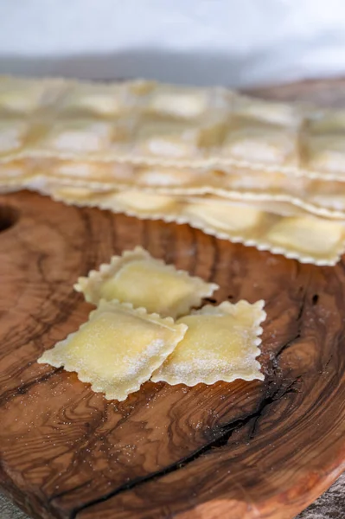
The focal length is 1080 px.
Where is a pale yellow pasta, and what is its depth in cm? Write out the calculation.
Position in the image: (116, 349)
Opposite edges: (40, 362), (185, 329)
Apparent span = sqrt((185 - 40)**2 + (362 - 329)**2) = 149 px
Actual span ~ 5.8 cm
Distance from the camera = focal length * actual span / apparent span = 1080 * 5.8 / 149 = 42.0 cm
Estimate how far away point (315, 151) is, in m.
0.492
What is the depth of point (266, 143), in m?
0.491
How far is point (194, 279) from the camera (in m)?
0.470
